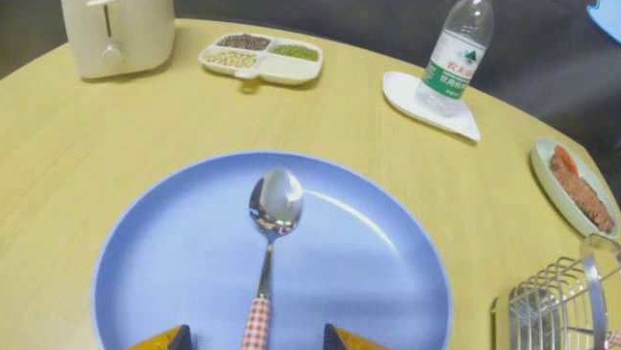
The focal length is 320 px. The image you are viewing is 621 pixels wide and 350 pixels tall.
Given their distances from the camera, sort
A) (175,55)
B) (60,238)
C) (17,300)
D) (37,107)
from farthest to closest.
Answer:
(175,55) > (37,107) > (60,238) > (17,300)

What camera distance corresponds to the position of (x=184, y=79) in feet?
1.122

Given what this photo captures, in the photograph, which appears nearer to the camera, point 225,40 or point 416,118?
point 416,118

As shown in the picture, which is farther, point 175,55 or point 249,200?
point 175,55

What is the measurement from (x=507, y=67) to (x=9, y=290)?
2.623ft

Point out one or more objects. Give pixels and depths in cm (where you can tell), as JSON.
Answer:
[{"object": "wire cutlery holder", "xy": [559, 323]}, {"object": "blue plate", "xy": [376, 274], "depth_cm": 19.0}, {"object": "spoon", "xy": [260, 302], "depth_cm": 15.5}, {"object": "water bottle", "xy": [457, 53]}, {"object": "cream toaster", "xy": [118, 17], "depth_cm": 26.2}]

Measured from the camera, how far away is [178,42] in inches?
17.15

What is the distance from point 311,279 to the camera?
0.593 feet

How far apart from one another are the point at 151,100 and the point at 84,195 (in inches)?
5.98

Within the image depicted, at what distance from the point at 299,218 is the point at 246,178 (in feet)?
0.167

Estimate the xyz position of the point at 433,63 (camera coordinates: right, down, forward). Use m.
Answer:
(0.160, -0.166, 0.363)

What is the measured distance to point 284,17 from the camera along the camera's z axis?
1.866 feet

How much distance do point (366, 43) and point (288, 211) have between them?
50.8 centimetres

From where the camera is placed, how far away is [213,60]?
1.174 ft

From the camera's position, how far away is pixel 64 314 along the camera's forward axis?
131 millimetres

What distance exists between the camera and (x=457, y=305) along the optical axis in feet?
0.636

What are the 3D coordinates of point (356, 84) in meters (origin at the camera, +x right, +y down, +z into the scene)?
(0.064, -0.138, 0.403)

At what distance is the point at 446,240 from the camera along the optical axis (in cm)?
23.7
